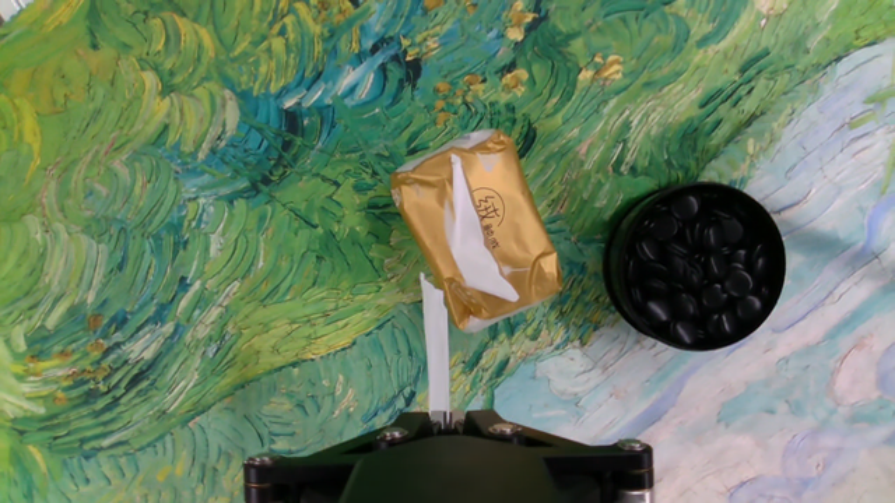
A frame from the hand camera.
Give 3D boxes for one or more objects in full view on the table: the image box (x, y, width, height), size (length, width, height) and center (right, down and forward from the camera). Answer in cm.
gold tissue pack: [392, 130, 170, 203]; [13.3, 9.4, 7.6]; [2.4, -1.6, 47.5] cm

